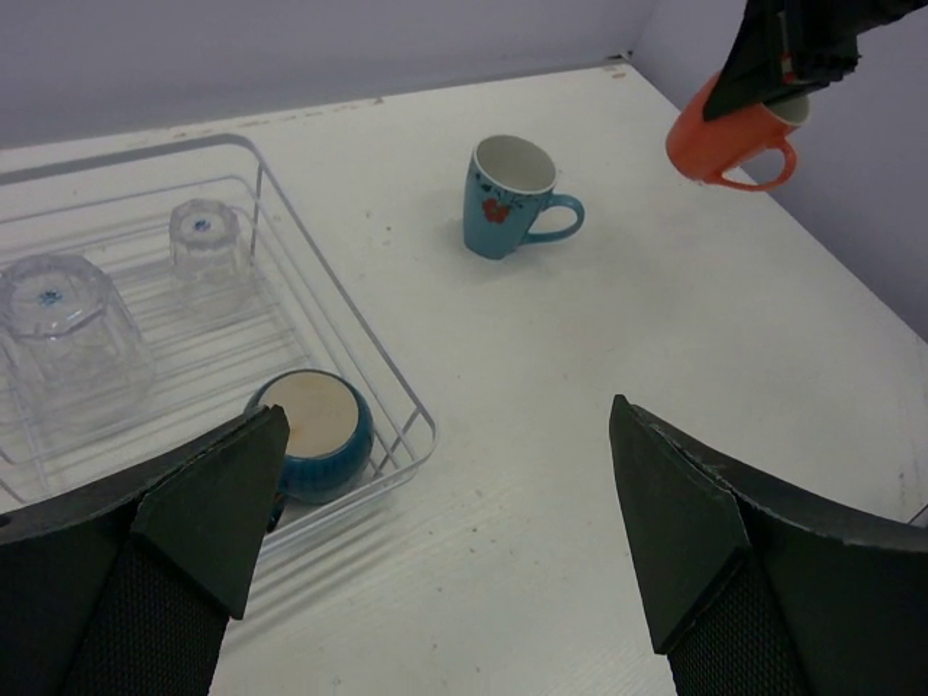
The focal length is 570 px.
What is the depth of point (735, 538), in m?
0.07
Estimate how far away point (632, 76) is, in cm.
87.9
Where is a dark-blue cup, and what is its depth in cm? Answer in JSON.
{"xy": [312, 432], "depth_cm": 34.8}
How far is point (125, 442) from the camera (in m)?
0.40
